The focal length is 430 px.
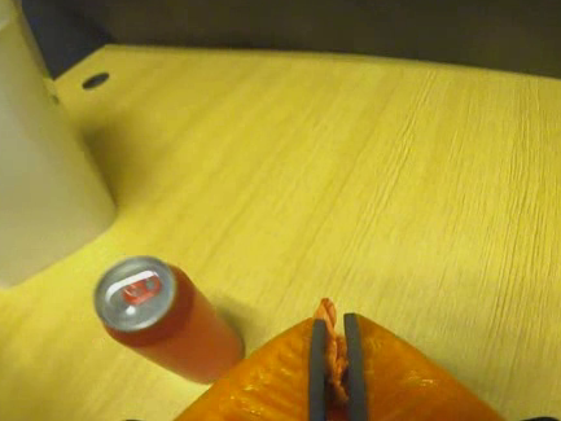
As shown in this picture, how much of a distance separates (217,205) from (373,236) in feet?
0.50

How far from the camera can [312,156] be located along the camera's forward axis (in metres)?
0.42

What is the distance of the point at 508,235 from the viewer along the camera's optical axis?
310mm

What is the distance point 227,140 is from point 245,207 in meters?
0.12

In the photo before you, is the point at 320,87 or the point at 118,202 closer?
the point at 118,202

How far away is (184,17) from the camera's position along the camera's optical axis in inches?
22.60

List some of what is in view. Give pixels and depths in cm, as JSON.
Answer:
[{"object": "light wood counter", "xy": [411, 193], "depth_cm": 36.2}, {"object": "pop can", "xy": [165, 323], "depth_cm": 20.4}]

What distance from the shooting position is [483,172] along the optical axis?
361 millimetres

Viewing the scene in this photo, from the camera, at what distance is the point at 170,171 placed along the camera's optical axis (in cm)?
44.6

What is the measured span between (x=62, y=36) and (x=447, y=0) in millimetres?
688

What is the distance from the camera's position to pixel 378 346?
0.13 meters

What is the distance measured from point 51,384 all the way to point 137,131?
365 mm

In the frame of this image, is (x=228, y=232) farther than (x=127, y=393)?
Yes

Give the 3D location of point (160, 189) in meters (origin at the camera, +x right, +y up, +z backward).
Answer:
(-0.129, 0.022, -0.430)

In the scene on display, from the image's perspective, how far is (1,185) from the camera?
1.011ft

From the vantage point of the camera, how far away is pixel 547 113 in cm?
39.6

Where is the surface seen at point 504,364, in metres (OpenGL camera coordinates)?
(0.148, -0.128, -0.240)
